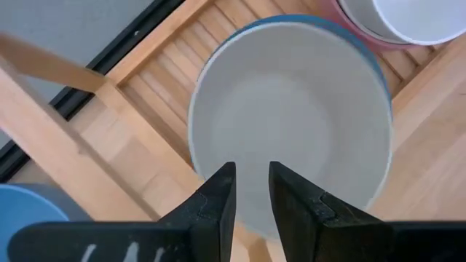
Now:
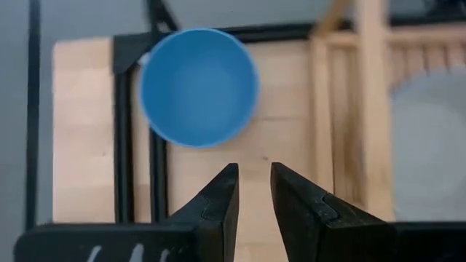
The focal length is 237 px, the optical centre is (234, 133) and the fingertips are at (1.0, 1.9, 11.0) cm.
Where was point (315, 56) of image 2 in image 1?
[112, 107]
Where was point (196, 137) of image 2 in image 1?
out of view
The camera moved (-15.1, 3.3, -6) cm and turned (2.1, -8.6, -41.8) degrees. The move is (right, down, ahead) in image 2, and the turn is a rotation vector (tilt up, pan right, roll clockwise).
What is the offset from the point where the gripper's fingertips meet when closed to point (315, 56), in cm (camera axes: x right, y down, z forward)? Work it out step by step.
Same point in image 1: (112, 107)
Lens distortion: small
Corrected for the turn = (112, 107) rotated by (-2.1, 8.6, 41.8) degrees = (194, 58)
Parallax in x = 194 − 315 = -121 px
Pixels from centre = 194 − 234 = -40 px
Depth = (focal length × move right − pixels from centre × move ahead) ÷ parallax = (237 × (-15.1) − (-40) × (-6)) ÷ (-121) = (-3578.7 − 240) ÷ (-121) = -3818.7 ÷ (-121) = 31.6 cm
Right of the camera ≈ 10.9 cm
Down from the camera ≈ -10.4 cm
Offset = (right, down, depth) − fingertips = (10.9, -10.4, 31.6) − (1.0, 1.9, 11.0) = (9.9, -12.3, 20.6) cm
Would the fingertips close on that exact spot? no
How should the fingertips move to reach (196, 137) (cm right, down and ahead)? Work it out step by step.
Same point in image 1: out of view, so can't triangulate
Depth ≈ 31.2 cm
Right of the camera = (x − centre x) × depth ÷ focal length = (196 − 234) × 31.2 ÷ 237 = -5.0 cm
Down from the camera = (y − centre y) × depth ÷ focal length = (137 − 133) × 31.2 ÷ 237 = 0.5 cm
Offset = (right, down, depth) − fingertips = (-5.0, 0.5, 31.2) − (1.0, 1.9, 11.0) = (-6.0, -1.4, 20.2) cm
Would the fingertips close on that exact spot? no
